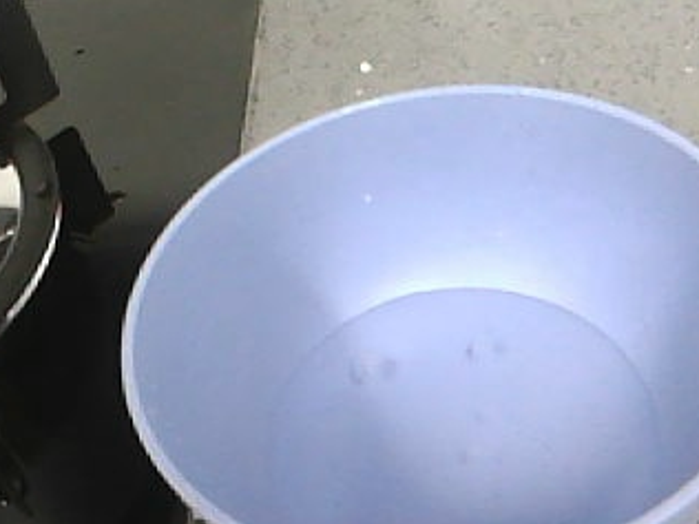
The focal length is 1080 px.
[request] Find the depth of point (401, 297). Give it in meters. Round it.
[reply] 0.33m.
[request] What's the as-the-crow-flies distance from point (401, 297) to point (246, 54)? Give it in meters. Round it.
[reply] 0.16m.
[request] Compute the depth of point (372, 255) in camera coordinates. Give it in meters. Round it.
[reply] 0.33m.
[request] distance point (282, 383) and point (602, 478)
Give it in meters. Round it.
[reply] 0.09m.
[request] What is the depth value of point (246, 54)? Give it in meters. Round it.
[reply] 0.45m.
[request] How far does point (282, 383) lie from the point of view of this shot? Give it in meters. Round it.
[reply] 0.31m.
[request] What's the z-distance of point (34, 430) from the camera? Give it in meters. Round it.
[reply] 0.33m.
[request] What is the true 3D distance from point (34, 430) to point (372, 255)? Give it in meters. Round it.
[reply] 0.12m.
